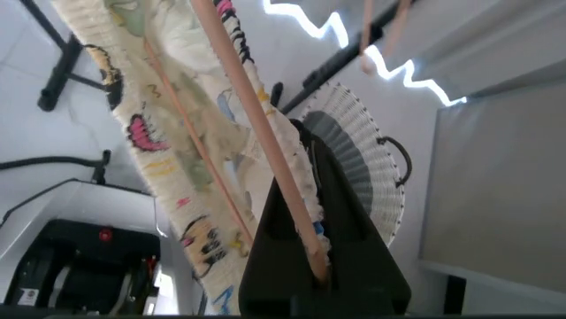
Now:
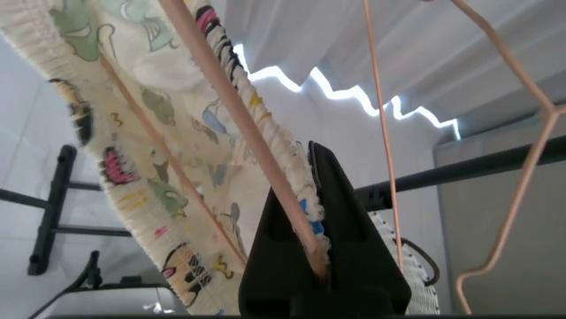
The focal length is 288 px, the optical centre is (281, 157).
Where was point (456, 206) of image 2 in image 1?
[445, 167]
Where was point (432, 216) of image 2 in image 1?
[420, 174]
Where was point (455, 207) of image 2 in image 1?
[443, 169]
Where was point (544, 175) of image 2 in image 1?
[533, 141]
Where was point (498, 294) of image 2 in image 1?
[463, 249]
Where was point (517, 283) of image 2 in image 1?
[483, 239]
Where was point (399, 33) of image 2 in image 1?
out of view
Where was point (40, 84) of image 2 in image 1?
out of view
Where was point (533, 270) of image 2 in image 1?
[501, 228]
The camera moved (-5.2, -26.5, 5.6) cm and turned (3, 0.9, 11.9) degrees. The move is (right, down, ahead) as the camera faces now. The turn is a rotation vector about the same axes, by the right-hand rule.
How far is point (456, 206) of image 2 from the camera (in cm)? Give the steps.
Match in image 1: (445, 167)
Lens distortion: small
Without the rotation = (445, 167) rotated by (-3, -0.9, -11.9) degrees = (439, 149)
Disparity in y = 149 - 206 = -57 px
Pixels from centre = 149 - 157 = -8 px
Depth = (focal length × move down - pixels from centre × move ahead) / disparity = (288 × (-26.5) - (-8) × 5.6) / (-57) = (-7632 - (-44.8)) / (-57) = -7587.2 / (-57) = 133.1 cm
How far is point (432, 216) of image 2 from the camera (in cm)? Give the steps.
Match in image 1: (420, 174)
Lens distortion: small
Without the rotation = (420, 174) rotated by (-3, -0.9, -11.9) degrees = (417, 160)
Disparity in y = 160 - 216 = -56 px
Pixels from centre = 160 - 157 = 3 px
Depth = (focal length × move down - pixels from centre × move ahead) / disparity = (288 × (-26.5) - 3 × 5.6) / (-56) = (-7632 - 16.8) / (-56) = -7648.8 / (-56) = 136.6 cm
